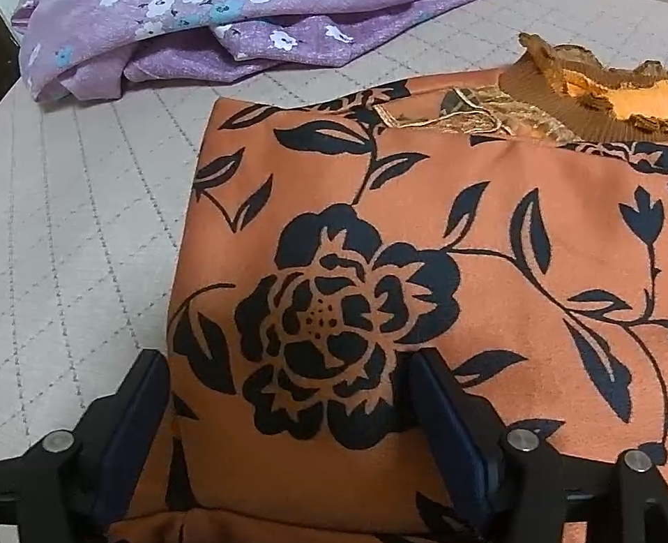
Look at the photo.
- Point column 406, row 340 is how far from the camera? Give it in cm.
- 13 cm
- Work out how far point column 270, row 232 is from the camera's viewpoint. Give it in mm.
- 149 mm
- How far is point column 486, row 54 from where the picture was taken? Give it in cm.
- 24 cm
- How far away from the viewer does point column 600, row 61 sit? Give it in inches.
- 9 in
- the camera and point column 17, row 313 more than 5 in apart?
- yes
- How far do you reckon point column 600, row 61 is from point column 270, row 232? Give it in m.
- 0.25 m
